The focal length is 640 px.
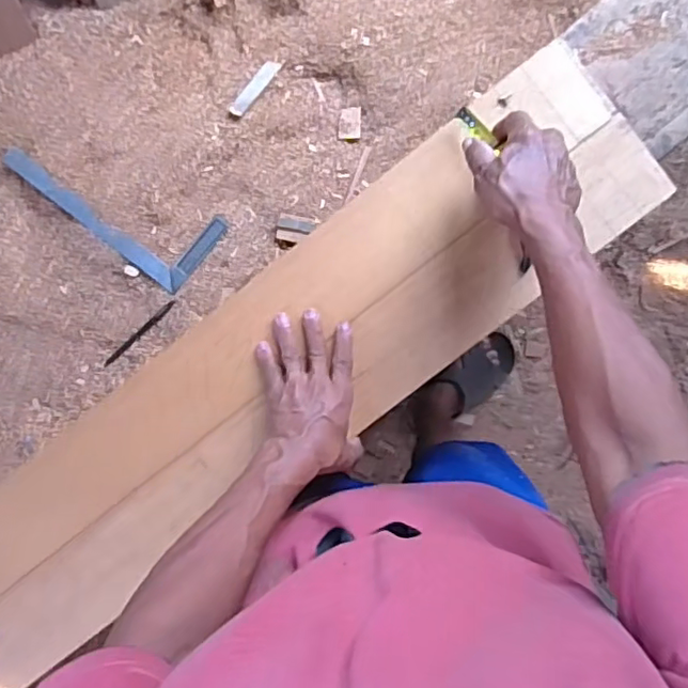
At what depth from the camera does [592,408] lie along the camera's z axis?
1.464 ft

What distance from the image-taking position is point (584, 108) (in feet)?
2.249

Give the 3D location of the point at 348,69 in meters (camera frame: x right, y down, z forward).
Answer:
(0.008, -0.429, 1.007)

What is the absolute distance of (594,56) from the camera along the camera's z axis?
748 millimetres

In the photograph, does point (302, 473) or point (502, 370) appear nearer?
point (302, 473)

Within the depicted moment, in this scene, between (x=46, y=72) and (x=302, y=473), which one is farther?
(x=46, y=72)

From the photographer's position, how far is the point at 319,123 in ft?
3.330

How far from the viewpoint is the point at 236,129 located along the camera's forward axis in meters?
0.955

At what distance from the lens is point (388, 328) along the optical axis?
2.346ft

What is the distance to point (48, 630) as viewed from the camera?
764mm

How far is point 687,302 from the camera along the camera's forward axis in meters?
1.331

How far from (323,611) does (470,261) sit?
43.1cm

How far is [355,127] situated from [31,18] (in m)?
0.496

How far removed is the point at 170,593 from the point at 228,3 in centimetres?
89.4

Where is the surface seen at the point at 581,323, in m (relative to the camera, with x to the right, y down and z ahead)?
(0.174, -0.015, 0.471)

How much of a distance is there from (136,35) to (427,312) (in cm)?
65.9

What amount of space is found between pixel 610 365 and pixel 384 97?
69.7 centimetres

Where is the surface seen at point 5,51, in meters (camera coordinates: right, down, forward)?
(-0.480, -0.415, 0.913)

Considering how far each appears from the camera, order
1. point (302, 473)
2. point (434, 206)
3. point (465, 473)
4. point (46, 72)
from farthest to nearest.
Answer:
point (46, 72)
point (465, 473)
point (434, 206)
point (302, 473)

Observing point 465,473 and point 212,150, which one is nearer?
point 465,473

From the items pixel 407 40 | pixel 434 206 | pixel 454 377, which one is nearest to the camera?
pixel 434 206

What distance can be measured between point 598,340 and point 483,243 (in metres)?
0.260

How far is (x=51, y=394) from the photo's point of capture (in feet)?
3.164
